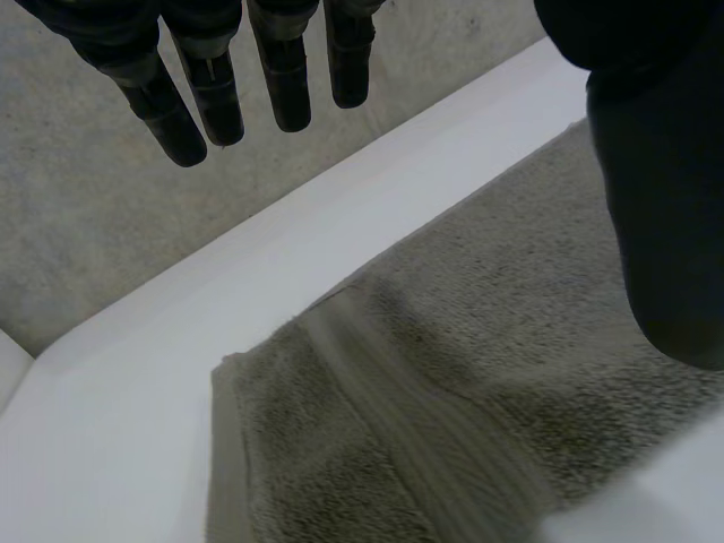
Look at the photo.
Q: Find the distance between the spot at pixel x=105, y=153 and the camera.
A: 54.7 centimeters
Q: How far is the spot at pixel x=127, y=398 from me, looking through this camera?
A: 35.9 centimeters
Q: For this image, is the camera closer to the spot at pixel x=187, y=501 or not, when compared with the spot at pixel x=39, y=517?
A: yep
Q: If you measured straight from the spot at pixel x=39, y=517 to the spot at pixel x=322, y=252 with a ruler, what would you get?
A: 28.0 centimeters
